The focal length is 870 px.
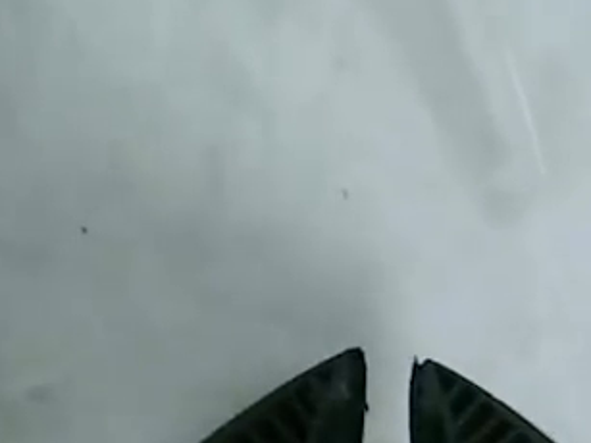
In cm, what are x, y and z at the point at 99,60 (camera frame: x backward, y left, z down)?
(-13.4, 2.8, -2.3)

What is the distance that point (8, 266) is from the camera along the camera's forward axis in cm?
13.8

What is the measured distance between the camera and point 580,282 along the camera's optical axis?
13.0cm

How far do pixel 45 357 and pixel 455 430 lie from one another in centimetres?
6.5

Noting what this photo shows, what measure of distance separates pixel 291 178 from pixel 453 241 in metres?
0.03

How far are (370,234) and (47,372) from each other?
0.05 metres

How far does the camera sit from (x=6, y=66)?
13.5 centimetres

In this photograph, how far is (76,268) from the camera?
138mm

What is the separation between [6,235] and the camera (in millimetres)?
138

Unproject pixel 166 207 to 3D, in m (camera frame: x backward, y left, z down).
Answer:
(-0.135, 0.019, -0.002)

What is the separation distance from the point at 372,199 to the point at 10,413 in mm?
65

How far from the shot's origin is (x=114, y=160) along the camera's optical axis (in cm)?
13.5

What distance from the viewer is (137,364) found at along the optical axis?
0.453 feet

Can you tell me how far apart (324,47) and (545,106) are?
0.111 ft

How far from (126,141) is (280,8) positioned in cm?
3.0

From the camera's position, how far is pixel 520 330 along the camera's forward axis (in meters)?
0.13

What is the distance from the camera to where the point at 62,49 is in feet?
0.44

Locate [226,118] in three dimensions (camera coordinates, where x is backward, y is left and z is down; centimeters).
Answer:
(-13.3, 1.0, -1.5)
